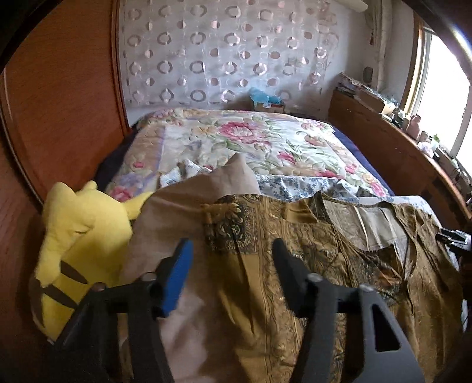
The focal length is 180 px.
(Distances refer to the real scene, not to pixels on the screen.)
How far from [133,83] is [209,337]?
6.639 ft

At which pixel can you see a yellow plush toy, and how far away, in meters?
(79, 236), 0.240 meters

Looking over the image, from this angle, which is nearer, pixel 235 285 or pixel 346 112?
pixel 235 285

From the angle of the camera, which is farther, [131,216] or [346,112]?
[346,112]

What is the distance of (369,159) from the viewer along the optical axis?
1.317 meters

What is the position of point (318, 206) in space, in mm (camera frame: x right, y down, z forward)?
(120, 11, 234)

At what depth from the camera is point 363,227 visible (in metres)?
0.220

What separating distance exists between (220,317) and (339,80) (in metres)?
2.381

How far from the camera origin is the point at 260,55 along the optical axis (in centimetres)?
133.6

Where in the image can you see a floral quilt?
[236, 139]

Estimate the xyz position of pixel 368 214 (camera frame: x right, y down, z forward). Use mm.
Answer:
(225, 26, 237)

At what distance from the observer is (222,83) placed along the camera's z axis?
1.531 m

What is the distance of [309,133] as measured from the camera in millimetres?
1052

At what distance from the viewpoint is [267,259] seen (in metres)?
0.146

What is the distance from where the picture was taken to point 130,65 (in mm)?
1212

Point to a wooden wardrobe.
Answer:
(59, 103)

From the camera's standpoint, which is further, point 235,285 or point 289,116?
point 289,116

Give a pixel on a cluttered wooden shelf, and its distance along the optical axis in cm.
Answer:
[383, 142], 112.1 cm

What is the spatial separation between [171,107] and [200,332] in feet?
6.364

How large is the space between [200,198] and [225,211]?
0.034m

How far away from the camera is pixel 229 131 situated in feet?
3.120
